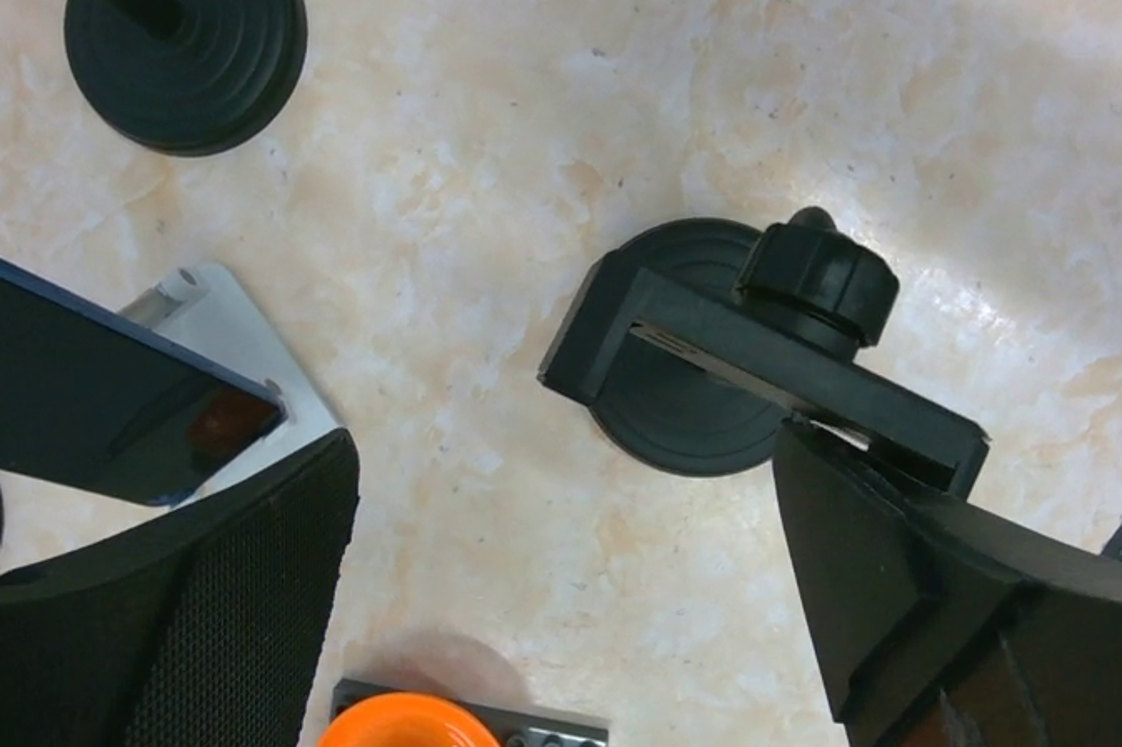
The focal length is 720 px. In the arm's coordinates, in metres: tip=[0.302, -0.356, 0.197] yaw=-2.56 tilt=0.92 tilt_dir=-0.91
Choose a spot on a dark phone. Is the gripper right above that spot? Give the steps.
Dark phone: pixel (20, 382)
Going straight down, the gripper lands at: (616, 410)
Offset right in the image ≈ -0.180 m
Offset up in the image ≈ 0.012 m
Image right, in the arm's axes = (cos(yaw), sin(yaw)) = (cos(-2.56), sin(-2.56)) = (-0.836, -0.549)
Image up, in the arm's axes = (-sin(yaw), cos(yaw)) = (0.549, -0.836)
Move = offset right × image right + offset up × image up = -0.180 × (-0.836, -0.549) + 0.012 × (0.549, -0.836) = (0.157, 0.089) m
Target = tip + move = (0.302, -0.356) + (0.157, 0.089) = (0.459, -0.267) m
Distance to move = √(0.157² + 0.089²) = 0.180 m
Lined up (within 0.02 m)? 0.180 ≥ 0.02, so no
